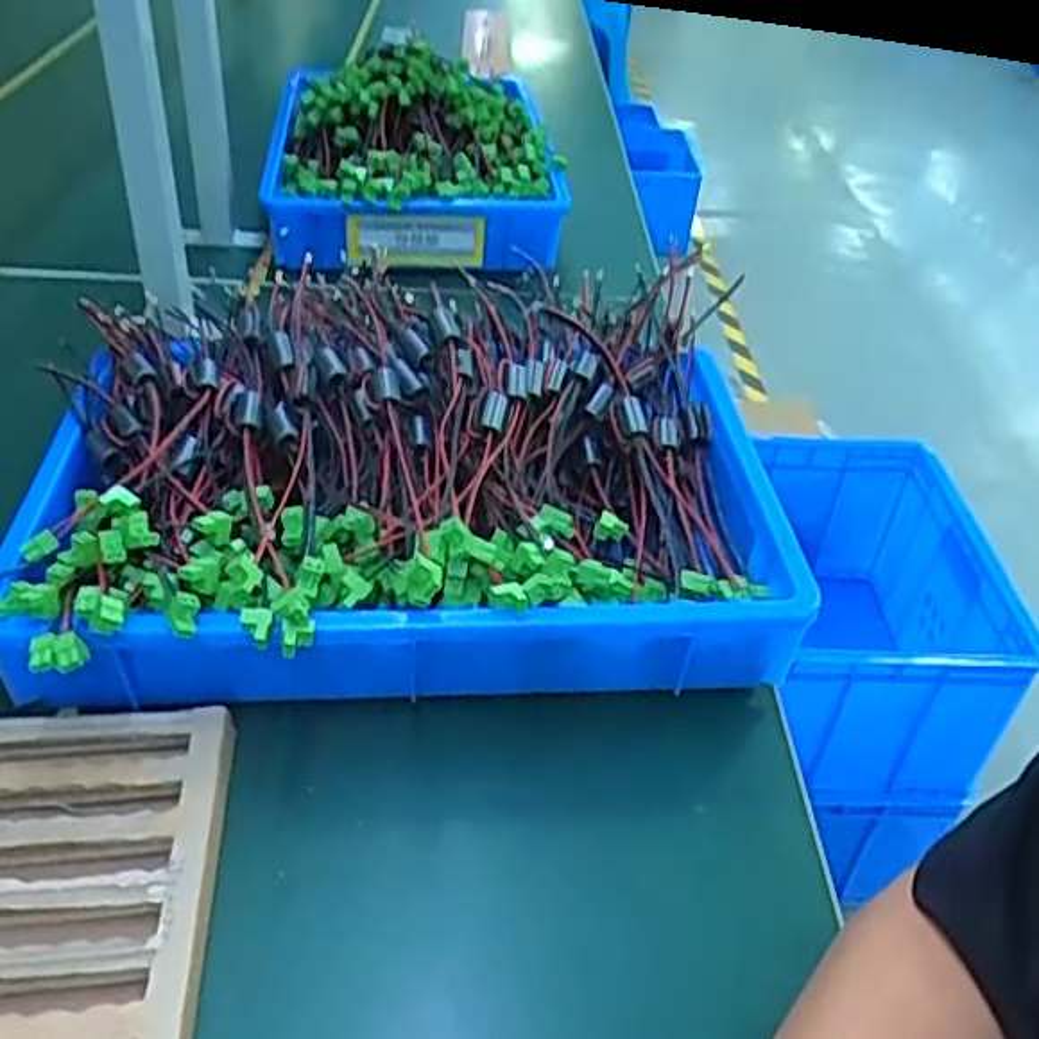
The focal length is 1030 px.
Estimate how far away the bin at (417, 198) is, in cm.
93.7
